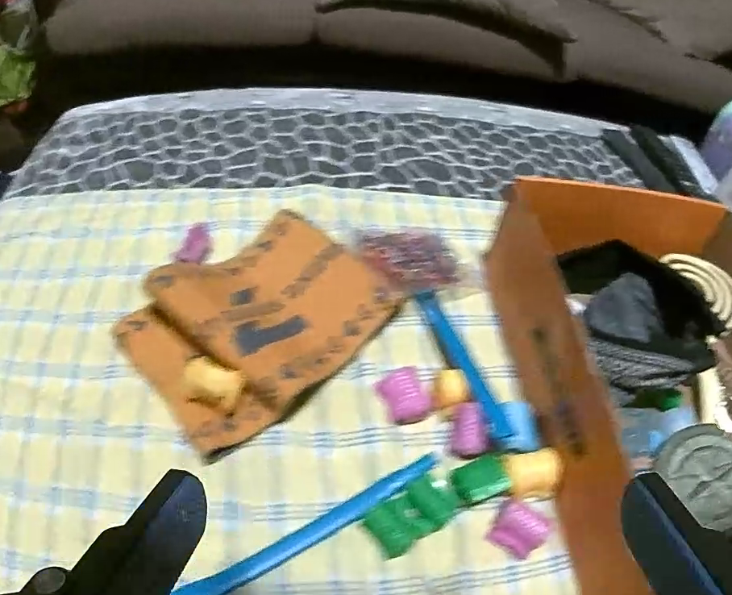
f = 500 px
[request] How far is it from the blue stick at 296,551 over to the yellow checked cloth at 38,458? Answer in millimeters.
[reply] 177
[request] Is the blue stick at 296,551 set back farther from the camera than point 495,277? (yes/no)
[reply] no
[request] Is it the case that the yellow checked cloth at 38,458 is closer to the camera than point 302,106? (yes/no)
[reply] yes
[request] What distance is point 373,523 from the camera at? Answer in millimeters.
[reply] 252
